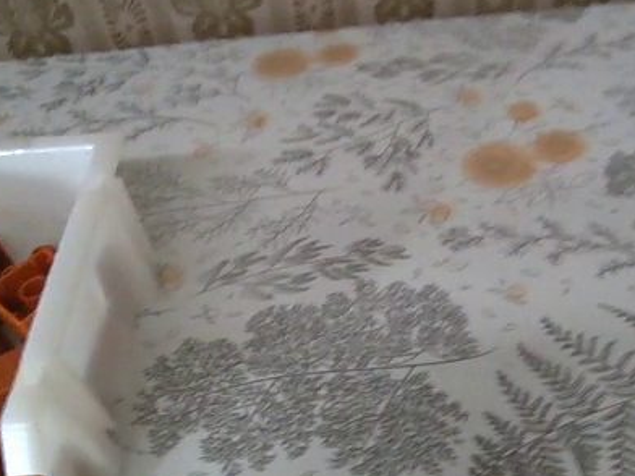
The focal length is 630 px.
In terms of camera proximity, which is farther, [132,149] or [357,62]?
[357,62]

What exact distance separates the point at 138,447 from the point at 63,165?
0.415 feet

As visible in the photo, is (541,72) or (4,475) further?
(541,72)

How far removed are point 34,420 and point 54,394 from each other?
0.016 metres

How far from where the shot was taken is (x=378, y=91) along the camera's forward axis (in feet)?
1.399

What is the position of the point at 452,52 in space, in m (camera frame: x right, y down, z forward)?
(0.097, -0.132, 0.450)

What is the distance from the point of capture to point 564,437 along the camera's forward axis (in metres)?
0.250

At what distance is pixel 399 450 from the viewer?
25.5 cm

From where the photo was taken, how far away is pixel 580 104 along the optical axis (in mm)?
397

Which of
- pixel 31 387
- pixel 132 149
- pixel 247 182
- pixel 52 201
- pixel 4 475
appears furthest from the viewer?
pixel 132 149

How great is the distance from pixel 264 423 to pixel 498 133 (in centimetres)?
22.7

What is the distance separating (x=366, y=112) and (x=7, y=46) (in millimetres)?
293

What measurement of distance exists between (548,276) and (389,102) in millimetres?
168

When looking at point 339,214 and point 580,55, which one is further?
point 580,55

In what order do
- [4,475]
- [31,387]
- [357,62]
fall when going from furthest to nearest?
[357,62]
[4,475]
[31,387]

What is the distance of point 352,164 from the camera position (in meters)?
0.379

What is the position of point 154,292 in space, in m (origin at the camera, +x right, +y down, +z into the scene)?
(-0.082, 0.028, 0.326)

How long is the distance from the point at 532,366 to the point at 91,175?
20.6 cm

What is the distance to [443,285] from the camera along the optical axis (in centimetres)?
31.1

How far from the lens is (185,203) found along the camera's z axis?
371mm

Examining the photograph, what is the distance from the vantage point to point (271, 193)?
369 mm

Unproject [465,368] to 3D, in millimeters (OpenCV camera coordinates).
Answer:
(67, 58, 277)

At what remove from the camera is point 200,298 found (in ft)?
1.056
